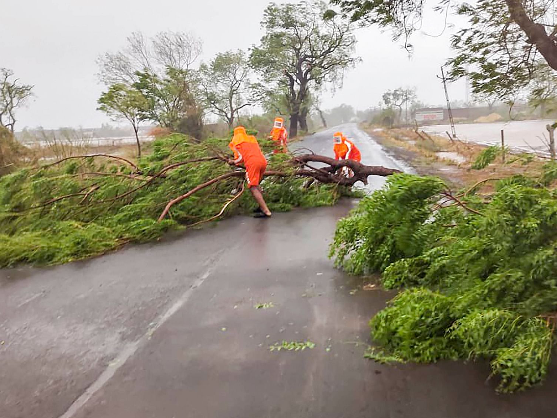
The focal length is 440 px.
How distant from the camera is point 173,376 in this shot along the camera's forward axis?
10.6ft

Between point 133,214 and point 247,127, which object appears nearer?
point 133,214

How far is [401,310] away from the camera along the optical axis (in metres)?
3.31

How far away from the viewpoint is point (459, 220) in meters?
4.48

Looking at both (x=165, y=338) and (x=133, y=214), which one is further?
(x=133, y=214)

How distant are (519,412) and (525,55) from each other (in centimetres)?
743

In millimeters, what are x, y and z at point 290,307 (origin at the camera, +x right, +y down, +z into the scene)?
(117, 957, 4313)

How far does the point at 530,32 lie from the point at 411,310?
6.43 m

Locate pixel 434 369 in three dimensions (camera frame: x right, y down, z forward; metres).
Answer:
(1.07, 1.11, 2.98)

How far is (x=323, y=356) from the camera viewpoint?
3.34 meters

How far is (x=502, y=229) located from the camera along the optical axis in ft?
9.89

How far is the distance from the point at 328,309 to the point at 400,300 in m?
0.91

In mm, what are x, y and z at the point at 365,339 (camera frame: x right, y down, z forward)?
(704, 1053, 3532)

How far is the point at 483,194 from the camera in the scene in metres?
5.76

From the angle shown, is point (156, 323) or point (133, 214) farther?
point (133, 214)

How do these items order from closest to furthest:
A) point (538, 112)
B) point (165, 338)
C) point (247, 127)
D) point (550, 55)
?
1. point (165, 338)
2. point (550, 55)
3. point (538, 112)
4. point (247, 127)

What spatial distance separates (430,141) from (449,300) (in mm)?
27605

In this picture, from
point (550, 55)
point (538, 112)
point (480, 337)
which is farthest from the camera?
point (538, 112)

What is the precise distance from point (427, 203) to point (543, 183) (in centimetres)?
110

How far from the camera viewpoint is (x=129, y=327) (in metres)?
4.15

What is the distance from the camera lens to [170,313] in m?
4.41

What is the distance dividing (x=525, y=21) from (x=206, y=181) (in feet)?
21.0

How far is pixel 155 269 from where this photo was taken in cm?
593
